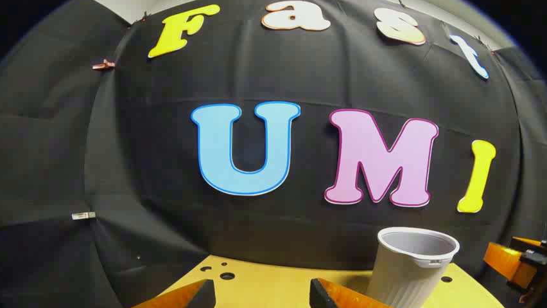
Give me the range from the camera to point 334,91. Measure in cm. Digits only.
52
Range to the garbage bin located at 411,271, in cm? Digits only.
27
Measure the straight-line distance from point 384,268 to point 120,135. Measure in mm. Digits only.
970
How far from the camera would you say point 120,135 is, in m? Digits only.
0.64
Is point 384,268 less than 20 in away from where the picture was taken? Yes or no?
Yes
